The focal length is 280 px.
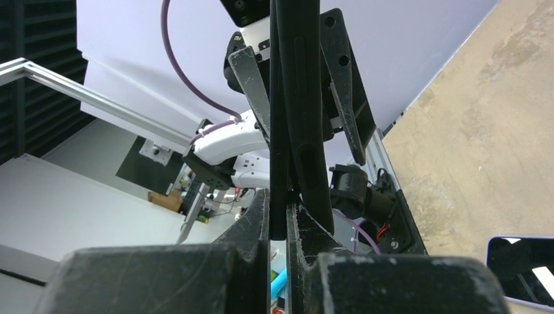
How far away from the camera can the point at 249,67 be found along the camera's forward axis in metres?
0.226

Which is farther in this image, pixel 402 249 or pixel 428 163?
pixel 428 163

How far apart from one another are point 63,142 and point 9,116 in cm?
83.0

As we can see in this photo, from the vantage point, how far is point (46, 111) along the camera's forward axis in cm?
273.0

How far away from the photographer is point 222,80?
834mm

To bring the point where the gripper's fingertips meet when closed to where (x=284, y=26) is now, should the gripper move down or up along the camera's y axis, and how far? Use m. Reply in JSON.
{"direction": "up", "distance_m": 0.065}

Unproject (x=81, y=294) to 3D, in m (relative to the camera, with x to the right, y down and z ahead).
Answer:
(-0.023, 0.015, 0.032)

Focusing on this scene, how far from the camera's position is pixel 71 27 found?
8.279 feet

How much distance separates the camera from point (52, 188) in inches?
105.95

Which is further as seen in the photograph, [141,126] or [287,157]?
[141,126]

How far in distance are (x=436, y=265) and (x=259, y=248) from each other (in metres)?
0.050

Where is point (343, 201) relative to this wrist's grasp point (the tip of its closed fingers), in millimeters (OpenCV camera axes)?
(114, 48, 368)

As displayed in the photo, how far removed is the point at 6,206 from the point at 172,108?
256.0cm

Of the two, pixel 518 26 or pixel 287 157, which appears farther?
pixel 518 26

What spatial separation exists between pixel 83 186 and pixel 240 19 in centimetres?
327.8

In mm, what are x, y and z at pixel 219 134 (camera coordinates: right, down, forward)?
(-105, -44, 476)

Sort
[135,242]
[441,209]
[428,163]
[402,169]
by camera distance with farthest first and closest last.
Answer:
[135,242] → [402,169] → [428,163] → [441,209]

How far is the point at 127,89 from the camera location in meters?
0.960

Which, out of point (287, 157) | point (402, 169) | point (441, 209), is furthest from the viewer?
point (402, 169)

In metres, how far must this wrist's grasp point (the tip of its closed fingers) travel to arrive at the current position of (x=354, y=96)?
0.130

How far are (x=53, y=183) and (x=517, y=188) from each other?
3456 mm

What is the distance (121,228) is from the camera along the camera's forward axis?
8.882 feet

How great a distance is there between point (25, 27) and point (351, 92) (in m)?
2.912

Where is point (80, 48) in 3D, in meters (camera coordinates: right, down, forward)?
(-0.647, -0.359, 0.898)

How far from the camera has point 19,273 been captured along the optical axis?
239.1 cm

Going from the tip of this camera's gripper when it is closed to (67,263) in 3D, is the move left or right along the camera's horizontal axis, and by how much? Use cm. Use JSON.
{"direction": "left", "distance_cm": 2.5}

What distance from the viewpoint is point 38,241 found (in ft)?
7.696
